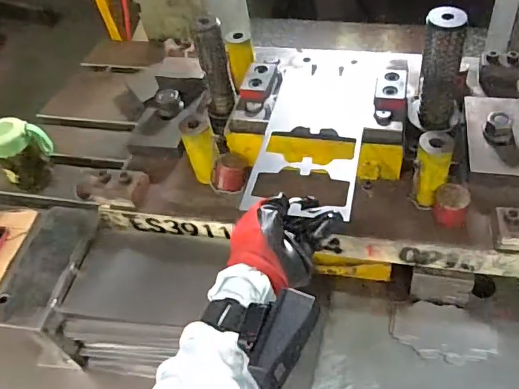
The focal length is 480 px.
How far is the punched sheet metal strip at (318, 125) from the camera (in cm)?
61.7
